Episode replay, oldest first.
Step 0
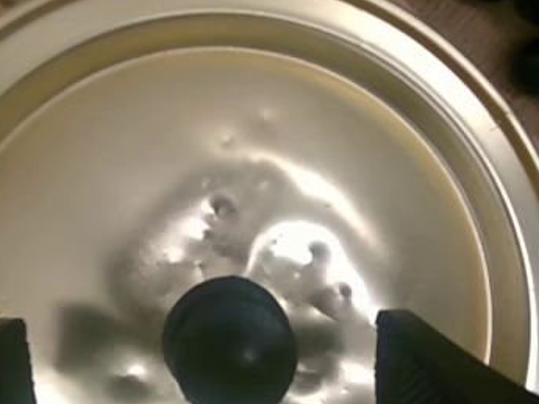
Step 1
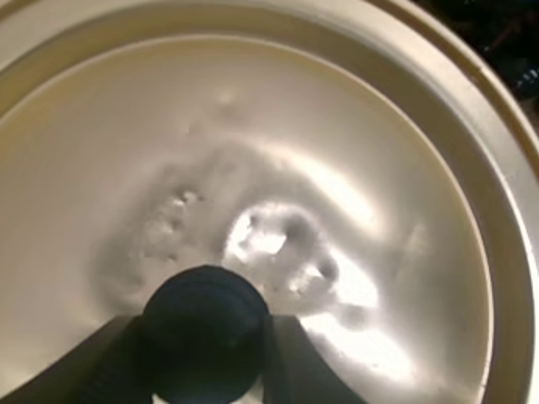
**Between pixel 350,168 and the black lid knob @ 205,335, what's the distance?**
about 2.1 inches

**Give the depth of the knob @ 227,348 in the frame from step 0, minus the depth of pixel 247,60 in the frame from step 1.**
-1.4 inches

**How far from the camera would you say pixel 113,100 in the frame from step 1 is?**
about 5.6 inches

